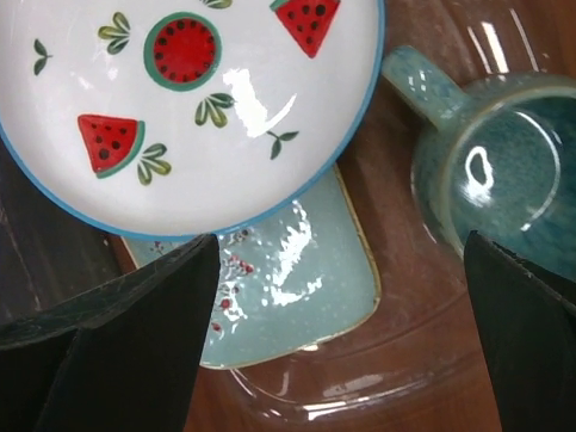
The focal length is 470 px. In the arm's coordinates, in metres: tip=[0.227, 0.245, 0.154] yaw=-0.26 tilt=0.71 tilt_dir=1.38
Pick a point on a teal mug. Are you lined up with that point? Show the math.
Teal mug: pixel (532, 161)
Going straight down, the gripper lands at: (355, 176)
Error right in the image ≈ 0.100 m
Error up in the image ≈ 0.012 m
Image right, in the arm's axes = (cos(yaw), sin(yaw)) = (cos(-0.26), sin(-0.26)) = (0.966, -0.257)
Image up, in the arm's axes = (-sin(yaw), cos(yaw)) = (0.257, 0.966)
Move = error right · image right + error up · image up = 0.100 · (0.966, -0.257) + 0.012 · (0.257, 0.966) = (0.100, -0.014) m
New position = tip + move = (0.227, 0.245) + (0.100, -0.014) = (0.327, 0.231) m
Length of the move = √(0.100² + (-0.014)²) = 0.101 m
Lined up (within 0.02 m)? 0.101 ≥ 0.02, so no
